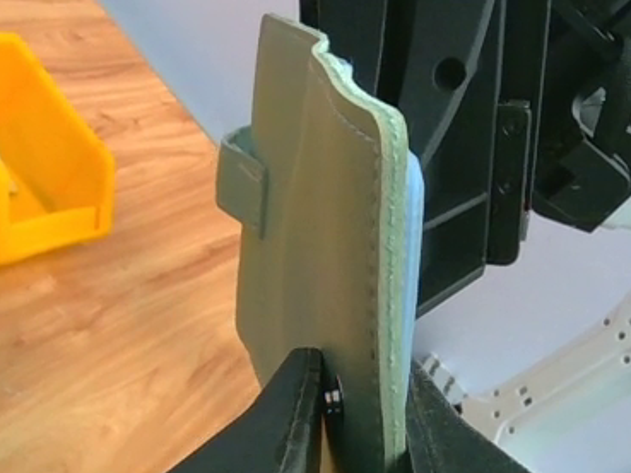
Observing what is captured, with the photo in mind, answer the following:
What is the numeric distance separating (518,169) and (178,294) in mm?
526

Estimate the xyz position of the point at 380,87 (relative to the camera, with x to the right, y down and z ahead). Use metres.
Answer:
(0.018, -0.039, 0.198)

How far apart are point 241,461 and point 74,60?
0.809 meters

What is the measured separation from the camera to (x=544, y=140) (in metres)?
0.309

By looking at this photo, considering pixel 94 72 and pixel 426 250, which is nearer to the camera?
pixel 426 250

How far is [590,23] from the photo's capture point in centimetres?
27.3

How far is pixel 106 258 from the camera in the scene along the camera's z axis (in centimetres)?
66.7

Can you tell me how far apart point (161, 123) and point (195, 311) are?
0.265 meters

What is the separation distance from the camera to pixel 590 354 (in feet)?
1.871

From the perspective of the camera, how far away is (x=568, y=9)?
0.873 feet

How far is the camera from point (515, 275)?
90.0 cm

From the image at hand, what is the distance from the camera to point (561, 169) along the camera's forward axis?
0.312 metres

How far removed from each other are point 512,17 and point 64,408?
0.442 metres

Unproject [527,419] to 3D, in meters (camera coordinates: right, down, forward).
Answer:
(0.181, 0.156, 0.613)

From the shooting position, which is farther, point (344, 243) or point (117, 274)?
point (117, 274)

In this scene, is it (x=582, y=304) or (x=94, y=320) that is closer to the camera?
(x=94, y=320)

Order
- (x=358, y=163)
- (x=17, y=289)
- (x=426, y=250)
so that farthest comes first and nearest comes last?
(x=17, y=289), (x=426, y=250), (x=358, y=163)

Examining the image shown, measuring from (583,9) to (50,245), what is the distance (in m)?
0.448

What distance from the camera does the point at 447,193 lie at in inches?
8.32

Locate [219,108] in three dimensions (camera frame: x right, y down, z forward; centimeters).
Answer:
(-12.5, -17.0, 100.3)

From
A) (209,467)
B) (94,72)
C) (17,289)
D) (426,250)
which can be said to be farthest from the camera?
(94,72)

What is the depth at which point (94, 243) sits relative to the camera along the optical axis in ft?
2.193

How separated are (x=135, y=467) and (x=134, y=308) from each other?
15.0cm
